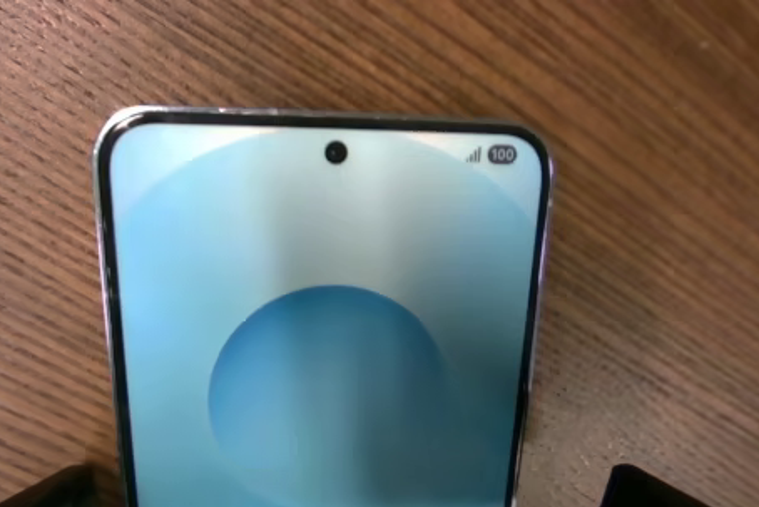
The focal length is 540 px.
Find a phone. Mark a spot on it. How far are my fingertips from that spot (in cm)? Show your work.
Where the fingertips would meet: at (349, 494), depth ~ 9.5 cm
Phone: at (325, 236), depth ~ 8.8 cm
Ahead = object depth - fingertip depth = 8.8 - 9.5 = -0.7 cm
Right of the fingertips ~ -0.4 cm
Down from the fingertips ~ -4.4 cm
Total distance = sqrt(ahead**2 + right**2 + down**2) = sqrt((-0.7)**2 + (-0.4)**2 + (-4.4)**2) = 4.5 cm
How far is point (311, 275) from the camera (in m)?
0.09
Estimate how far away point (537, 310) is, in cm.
10.3
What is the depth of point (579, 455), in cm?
11.4
